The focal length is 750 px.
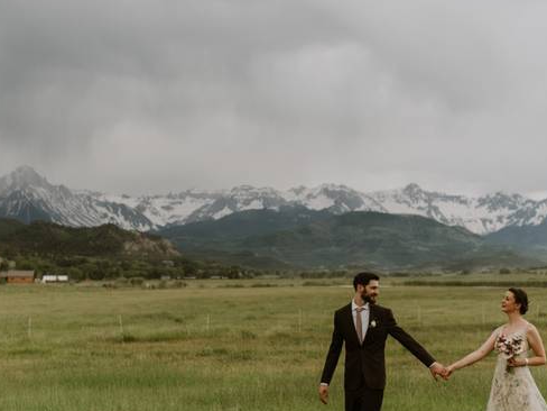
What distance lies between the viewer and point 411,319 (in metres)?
62.6

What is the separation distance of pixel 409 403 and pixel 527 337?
29.8 ft

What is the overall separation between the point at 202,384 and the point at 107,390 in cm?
302

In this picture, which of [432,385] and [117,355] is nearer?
[432,385]

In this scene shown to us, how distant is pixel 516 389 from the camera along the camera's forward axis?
33.2ft

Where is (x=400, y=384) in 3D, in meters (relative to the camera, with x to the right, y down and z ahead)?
(3.89, 5.48, 22.55)

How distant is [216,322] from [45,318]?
1767 cm

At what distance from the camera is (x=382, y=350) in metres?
10.8

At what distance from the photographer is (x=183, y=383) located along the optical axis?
2514cm

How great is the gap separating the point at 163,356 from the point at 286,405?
672 inches

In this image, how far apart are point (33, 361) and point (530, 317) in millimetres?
40301

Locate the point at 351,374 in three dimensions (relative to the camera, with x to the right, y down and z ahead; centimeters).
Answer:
(115, 249, 1089)

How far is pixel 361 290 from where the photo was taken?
1072 cm

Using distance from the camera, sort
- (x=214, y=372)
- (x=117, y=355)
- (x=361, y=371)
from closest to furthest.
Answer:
(x=361, y=371), (x=214, y=372), (x=117, y=355)

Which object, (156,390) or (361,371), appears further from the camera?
(156,390)

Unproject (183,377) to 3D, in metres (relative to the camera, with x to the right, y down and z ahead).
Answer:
(-3.16, 6.06, 26.29)

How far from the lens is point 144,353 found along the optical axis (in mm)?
37024

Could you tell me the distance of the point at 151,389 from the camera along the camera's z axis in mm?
23888

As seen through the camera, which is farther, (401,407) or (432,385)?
(432,385)

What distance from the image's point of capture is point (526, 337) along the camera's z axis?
1009 centimetres

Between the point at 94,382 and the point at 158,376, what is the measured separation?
218 cm

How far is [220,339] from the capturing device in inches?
1726

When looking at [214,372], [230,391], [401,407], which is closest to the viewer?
[401,407]
